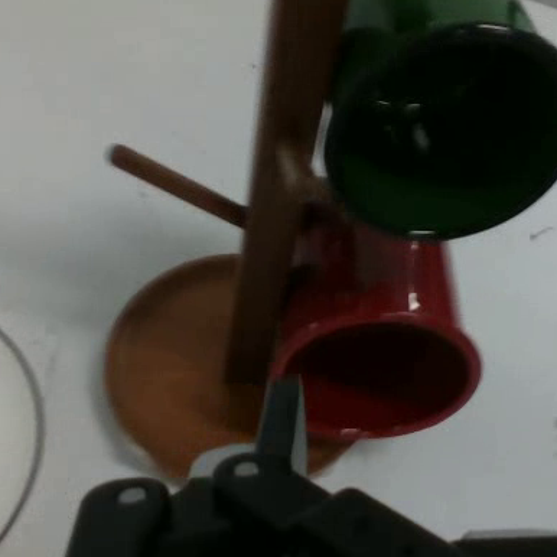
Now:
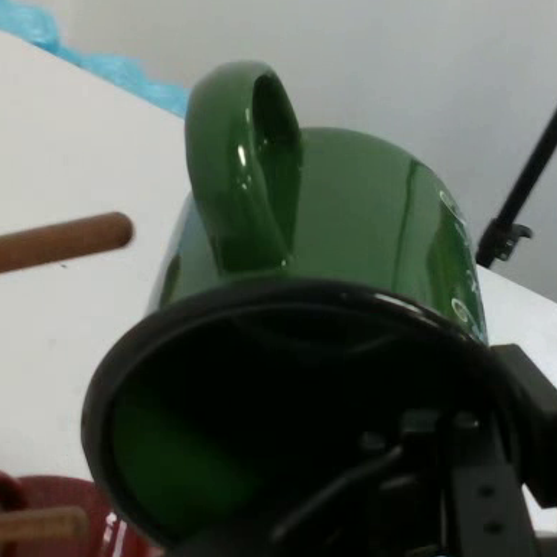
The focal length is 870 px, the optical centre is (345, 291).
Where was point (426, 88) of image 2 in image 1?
out of view
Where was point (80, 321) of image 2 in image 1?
hidden
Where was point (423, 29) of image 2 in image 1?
out of view
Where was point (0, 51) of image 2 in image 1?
out of view
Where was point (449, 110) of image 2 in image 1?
out of view
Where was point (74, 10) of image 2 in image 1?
out of view
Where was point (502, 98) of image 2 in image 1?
out of view
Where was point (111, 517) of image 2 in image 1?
hidden
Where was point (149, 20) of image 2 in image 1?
out of view
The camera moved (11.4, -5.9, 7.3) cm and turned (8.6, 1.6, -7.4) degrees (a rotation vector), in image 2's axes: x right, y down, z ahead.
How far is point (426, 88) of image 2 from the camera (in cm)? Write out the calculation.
Match in image 1: out of view, so can't triangulate
Depth by eye: about 103.8 cm
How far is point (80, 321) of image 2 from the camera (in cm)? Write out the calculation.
Match in image 1: hidden, so can't triangulate
Depth by eye: about 54.9 cm
